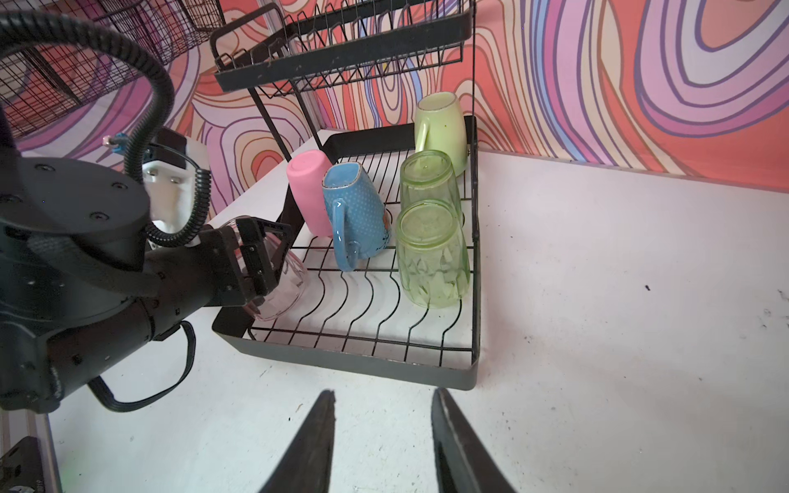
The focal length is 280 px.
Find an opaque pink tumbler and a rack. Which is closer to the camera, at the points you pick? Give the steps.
Opaque pink tumbler: at (308, 167), depth ≈ 37.0 cm
Rack: at (354, 325), depth ≈ 32.9 cm
Compare the depths: 32.9 < 37.0
Closer: rack
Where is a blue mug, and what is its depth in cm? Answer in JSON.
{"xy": [354, 206], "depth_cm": 33.0}
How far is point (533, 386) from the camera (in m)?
0.26
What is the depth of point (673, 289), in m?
0.28
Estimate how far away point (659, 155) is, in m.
0.40
